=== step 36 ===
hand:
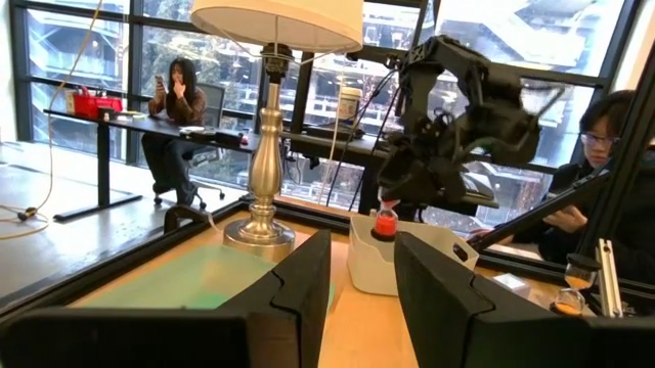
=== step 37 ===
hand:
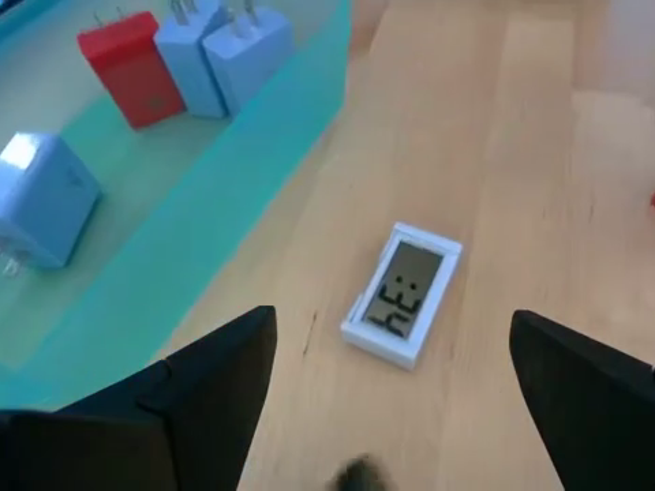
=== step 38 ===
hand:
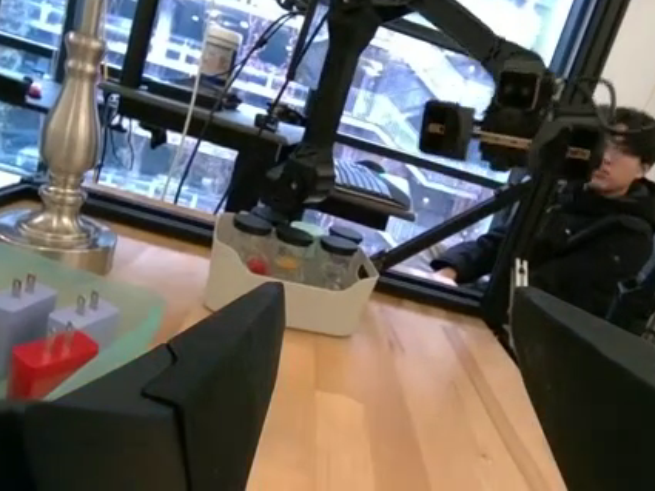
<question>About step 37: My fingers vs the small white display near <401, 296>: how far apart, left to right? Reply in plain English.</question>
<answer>Best guess: 13 millimetres to the right.</answer>
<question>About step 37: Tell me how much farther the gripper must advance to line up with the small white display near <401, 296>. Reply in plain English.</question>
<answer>About 87 millimetres.</answer>
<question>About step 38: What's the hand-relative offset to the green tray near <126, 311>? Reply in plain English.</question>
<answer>It needs 193 millimetres to the left, 155 millimetres down and 260 millimetres forward.</answer>
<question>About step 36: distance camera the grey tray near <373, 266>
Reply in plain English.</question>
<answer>About 515 millimetres from the camera.</answer>
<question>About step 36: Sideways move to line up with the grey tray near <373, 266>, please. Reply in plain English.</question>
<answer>Just about 55 millimetres to the right.</answer>
